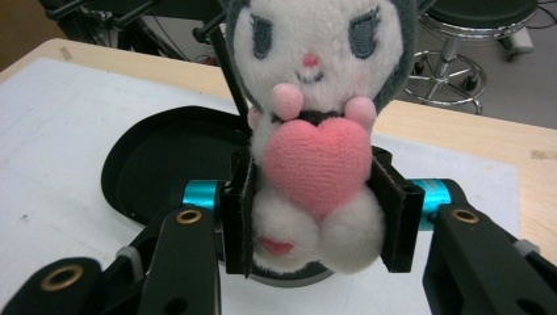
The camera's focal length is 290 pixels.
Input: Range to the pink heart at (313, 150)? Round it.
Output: ~3 inches.
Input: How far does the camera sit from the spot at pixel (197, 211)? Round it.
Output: ~3 inches.
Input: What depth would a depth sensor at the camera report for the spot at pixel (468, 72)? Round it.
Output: ~45 inches.
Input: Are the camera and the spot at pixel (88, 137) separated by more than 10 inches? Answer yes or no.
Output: Yes.
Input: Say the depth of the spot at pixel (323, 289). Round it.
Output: ~9 inches.
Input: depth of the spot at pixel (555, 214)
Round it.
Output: ~10 inches.
